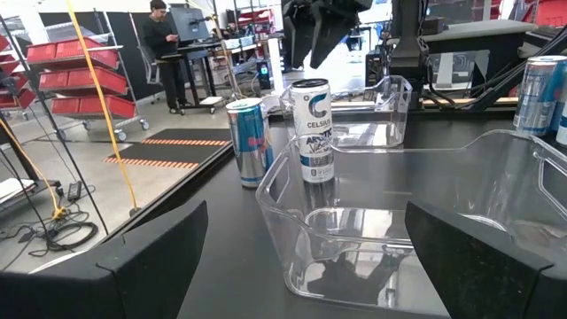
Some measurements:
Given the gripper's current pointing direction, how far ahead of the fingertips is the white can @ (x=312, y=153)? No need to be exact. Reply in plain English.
Close to 246mm.

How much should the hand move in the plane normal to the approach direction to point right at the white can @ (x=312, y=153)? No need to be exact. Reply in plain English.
The gripper should go 22mm right and 57mm down.

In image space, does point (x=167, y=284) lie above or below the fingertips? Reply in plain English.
In the 2D image, point (x=167, y=284) is below the fingertips.

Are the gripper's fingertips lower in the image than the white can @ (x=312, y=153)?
Yes.

